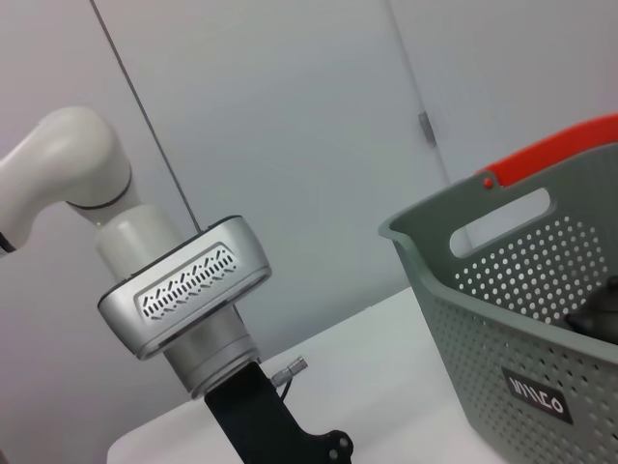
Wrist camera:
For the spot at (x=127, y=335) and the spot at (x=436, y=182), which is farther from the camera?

the spot at (x=436, y=182)

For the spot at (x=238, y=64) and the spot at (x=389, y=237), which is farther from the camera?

the spot at (x=238, y=64)

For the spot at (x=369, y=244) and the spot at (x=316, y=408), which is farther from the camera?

the spot at (x=369, y=244)

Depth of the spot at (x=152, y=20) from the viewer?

75.0 cm

